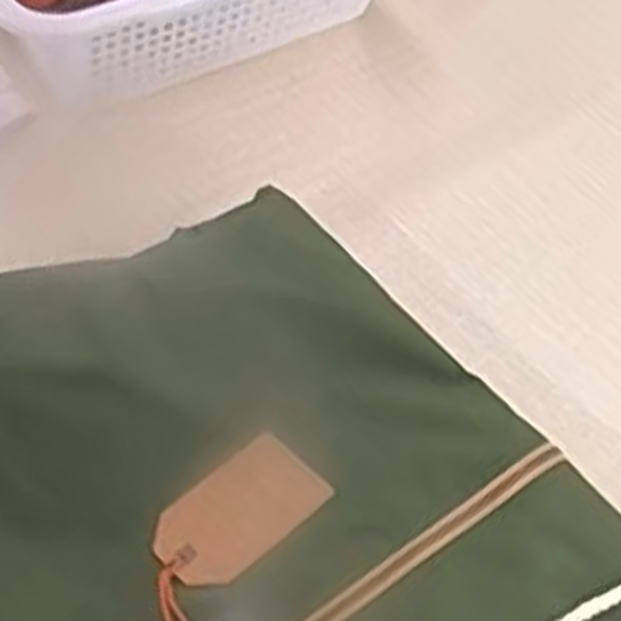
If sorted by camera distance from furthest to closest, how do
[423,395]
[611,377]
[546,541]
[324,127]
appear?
[324,127]
[611,377]
[423,395]
[546,541]

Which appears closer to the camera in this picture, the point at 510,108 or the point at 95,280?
the point at 95,280

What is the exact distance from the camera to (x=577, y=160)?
87.0cm

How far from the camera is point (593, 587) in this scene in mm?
592

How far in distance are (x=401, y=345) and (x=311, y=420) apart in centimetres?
7.7

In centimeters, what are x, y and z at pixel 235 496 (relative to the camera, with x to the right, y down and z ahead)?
(-4.3, 10.7, 62.5)

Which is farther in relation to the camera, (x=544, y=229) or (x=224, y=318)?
(x=544, y=229)

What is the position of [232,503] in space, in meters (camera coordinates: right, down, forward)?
(-0.044, 0.110, 0.622)

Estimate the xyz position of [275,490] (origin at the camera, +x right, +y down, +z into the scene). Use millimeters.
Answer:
(-20, 104, 629)

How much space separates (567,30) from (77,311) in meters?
0.557

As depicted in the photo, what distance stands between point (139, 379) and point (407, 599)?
0.198 m

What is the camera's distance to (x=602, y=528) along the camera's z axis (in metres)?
0.617

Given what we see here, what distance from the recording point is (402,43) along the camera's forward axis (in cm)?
93.2

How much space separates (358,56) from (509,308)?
0.872ft

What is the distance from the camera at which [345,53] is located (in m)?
0.913

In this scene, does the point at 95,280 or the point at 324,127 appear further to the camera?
the point at 324,127

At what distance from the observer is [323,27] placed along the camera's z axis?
2.979 ft

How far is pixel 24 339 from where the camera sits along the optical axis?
62.1cm

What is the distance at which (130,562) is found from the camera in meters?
0.597

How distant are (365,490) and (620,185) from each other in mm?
371

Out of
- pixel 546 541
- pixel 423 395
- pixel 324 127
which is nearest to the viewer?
pixel 546 541

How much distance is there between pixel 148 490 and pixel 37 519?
0.064 metres

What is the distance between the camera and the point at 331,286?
2.280ft
